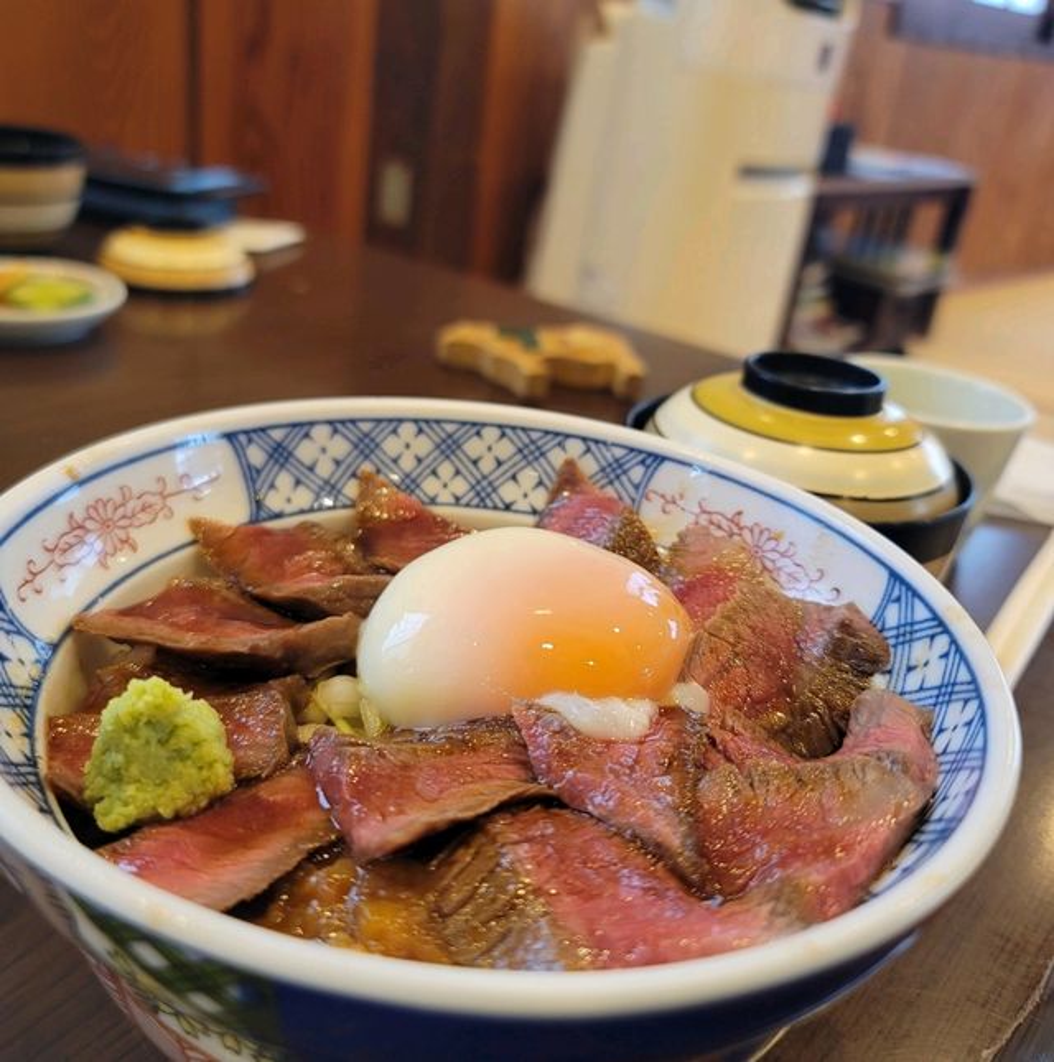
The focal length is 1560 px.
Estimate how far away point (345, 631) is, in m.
0.40
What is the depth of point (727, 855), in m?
0.35
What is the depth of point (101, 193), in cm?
80.0
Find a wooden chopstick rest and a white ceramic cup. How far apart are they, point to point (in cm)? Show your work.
Wooden chopstick rest: at (544, 358), depth ≈ 63.2 cm
White ceramic cup: at (959, 415), depth ≈ 58.7 cm
Difference across the image ≈ 15.8 cm
Depth difference = 63.2 − 58.7 = 4.5 cm
Total distance = √(difference across the image² + depth difference²) = √(15.8² + 4.5²) = 16.4 cm
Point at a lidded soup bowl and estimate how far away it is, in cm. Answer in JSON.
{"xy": [825, 443], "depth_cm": 47.5}
